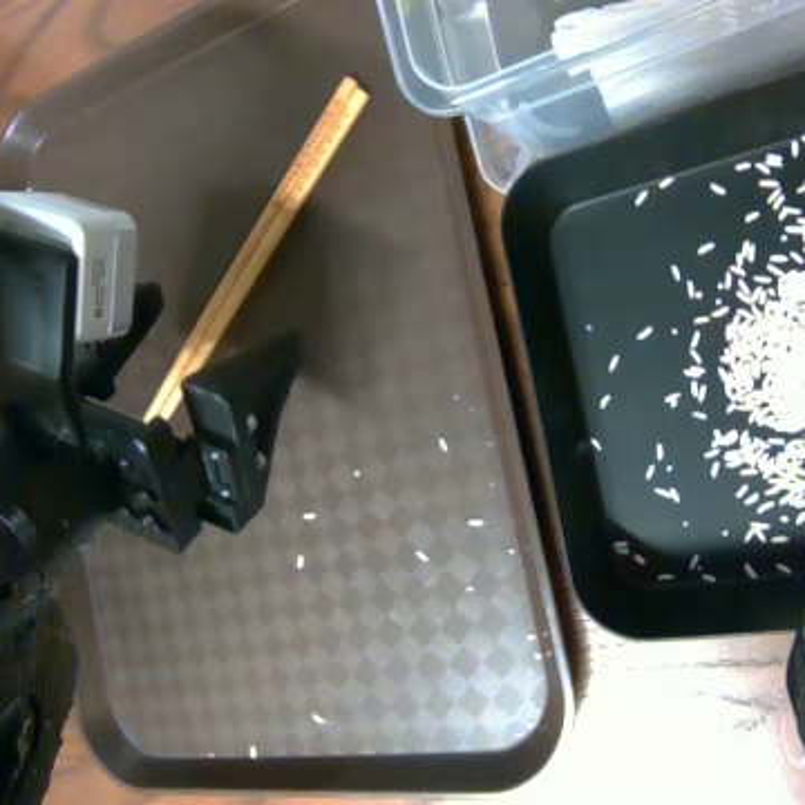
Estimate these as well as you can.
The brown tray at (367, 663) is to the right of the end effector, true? No.
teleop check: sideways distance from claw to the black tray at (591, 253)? Probably 0.071 meters right.
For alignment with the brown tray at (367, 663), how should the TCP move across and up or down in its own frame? Move 0.028 meters left and 0.196 meters down.
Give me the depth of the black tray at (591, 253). Roughly 0.313 meters from the viewpoint.
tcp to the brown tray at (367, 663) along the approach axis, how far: That'd be 0.200 meters.
